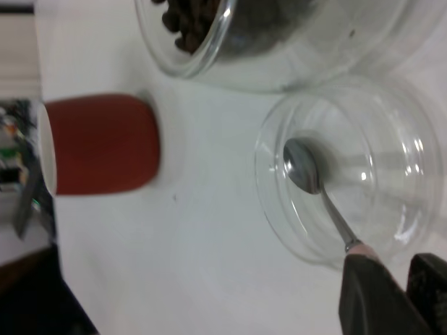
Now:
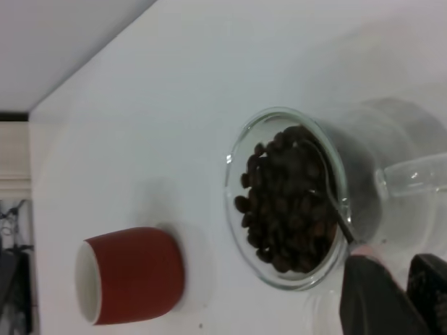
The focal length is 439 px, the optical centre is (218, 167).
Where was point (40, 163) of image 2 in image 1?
[45, 56]
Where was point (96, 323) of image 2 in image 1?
[56, 193]
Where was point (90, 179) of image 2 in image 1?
[80, 62]
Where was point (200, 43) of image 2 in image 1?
out of view
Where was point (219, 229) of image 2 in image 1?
[187, 85]
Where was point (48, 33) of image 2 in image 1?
out of view
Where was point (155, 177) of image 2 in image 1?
[130, 40]
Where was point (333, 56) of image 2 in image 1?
out of view
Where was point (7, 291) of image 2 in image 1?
[37, 196]
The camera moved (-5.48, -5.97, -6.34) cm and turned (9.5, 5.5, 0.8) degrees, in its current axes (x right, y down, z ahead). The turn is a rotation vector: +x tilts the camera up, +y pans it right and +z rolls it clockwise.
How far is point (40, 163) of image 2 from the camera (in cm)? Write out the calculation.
Match in image 1: (45, 56)
Lens distortion: small
Without the rotation = (45, 56) rotated by (-9.5, -5.5, -0.8) degrees = (-1, 131)
Disparity in x = -1 − 40 = -41 px
Pixels from centre = -1 − 218 = -219 px
Depth = (focal length × move right − pixels from centre × move ahead) / disparity = (439 × (-5.48) − (-219) × (-6.34)) / (-41) = (-2405.72 − 1388.46) / (-41) = -3794.18 / (-41) = 92.5 cm
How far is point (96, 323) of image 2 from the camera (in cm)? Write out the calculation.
Match in image 1: (56, 193)
Lens distortion: small
Without the rotation = (56, 193) rotated by (-9.5, -5.5, -0.8) degrees = (2, 273)
Disparity in x = 2 − 96 = -94 px
Pixels from centre = 2 − 218 = -216 px
Depth = (focal length × move right − pixels from centre × move ahead) / disparity = (439 × (-5.48) − (-216) × (-6.34)) / (-94) = (-2405.72 − 1369.44) / (-94) = -3775.16 / (-94) = 40.2 cm
